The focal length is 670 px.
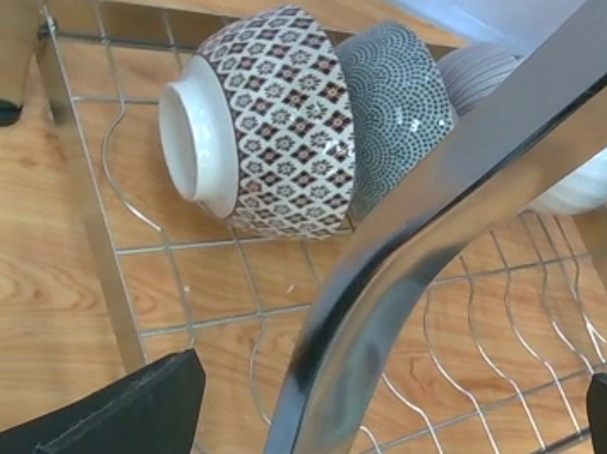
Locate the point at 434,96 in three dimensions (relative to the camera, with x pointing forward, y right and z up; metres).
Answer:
(0.332, 0.065, 0.064)

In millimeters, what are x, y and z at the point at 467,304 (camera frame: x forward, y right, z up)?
(475, 119, -56)

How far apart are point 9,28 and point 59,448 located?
0.270m

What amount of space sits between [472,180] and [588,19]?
25mm

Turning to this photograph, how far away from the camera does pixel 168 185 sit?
1.335 ft

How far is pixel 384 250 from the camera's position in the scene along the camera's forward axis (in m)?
0.110

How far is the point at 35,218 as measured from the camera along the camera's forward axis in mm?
361

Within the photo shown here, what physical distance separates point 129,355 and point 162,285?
0.053 meters

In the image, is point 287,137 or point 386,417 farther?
point 386,417

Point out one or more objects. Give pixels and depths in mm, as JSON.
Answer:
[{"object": "loop handle", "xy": [352, 393], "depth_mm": 138}, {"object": "patterned bowls", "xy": [266, 119], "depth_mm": 292}]

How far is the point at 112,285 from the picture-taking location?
34.1 cm

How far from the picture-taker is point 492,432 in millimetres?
430

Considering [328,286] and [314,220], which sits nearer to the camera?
[328,286]

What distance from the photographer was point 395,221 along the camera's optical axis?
10.6 centimetres

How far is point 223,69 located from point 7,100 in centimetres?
13.7

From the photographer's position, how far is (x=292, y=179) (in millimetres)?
299

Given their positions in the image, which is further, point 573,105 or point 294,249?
point 294,249

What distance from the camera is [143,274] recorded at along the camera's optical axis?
373 millimetres
